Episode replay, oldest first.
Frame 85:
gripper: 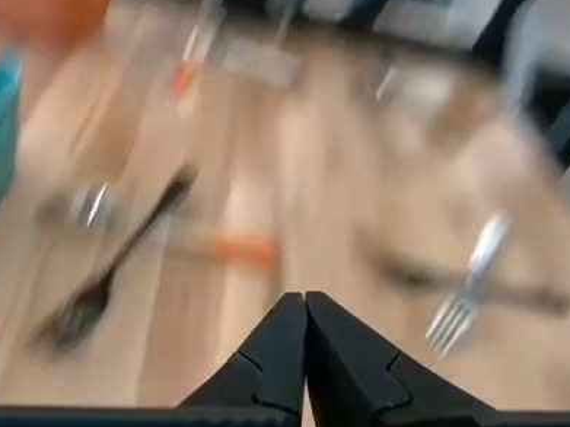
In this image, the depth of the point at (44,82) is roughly 440 mm.
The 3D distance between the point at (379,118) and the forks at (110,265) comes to 352 mm.
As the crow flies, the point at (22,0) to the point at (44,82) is 108 mm.
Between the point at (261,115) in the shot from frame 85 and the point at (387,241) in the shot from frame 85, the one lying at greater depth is the point at (261,115) in the shot from frame 85.
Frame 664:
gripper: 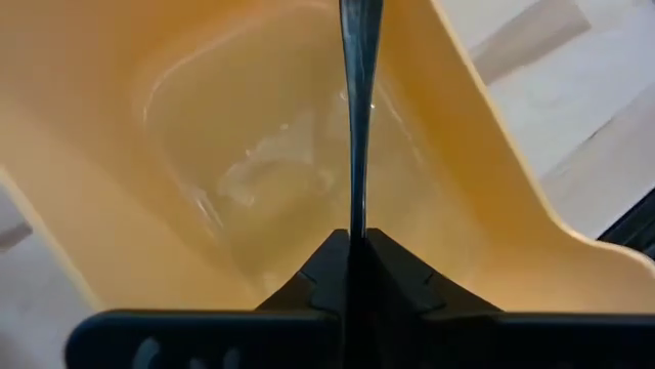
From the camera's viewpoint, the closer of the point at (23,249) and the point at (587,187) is the point at (23,249).
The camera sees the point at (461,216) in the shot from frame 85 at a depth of 440 mm.
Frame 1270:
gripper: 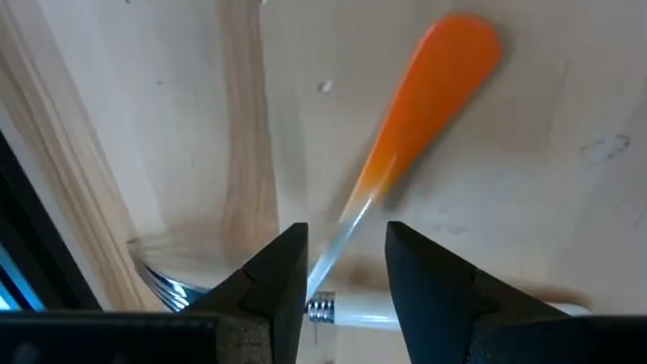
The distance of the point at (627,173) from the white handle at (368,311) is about 83 mm.
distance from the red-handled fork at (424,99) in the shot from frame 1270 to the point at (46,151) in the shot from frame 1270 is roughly 124 mm
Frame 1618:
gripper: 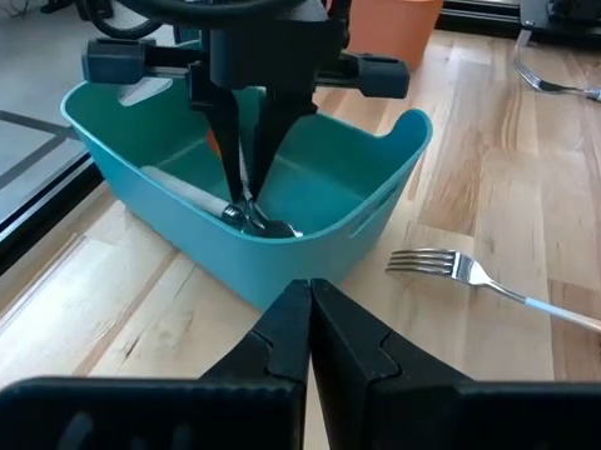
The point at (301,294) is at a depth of 93 mm.
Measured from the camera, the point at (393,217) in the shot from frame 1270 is 112 mm away.
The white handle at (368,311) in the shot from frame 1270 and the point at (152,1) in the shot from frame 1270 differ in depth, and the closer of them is the point at (152,1) in the shot from frame 1270.
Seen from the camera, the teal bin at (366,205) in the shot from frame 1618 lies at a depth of 181 mm.
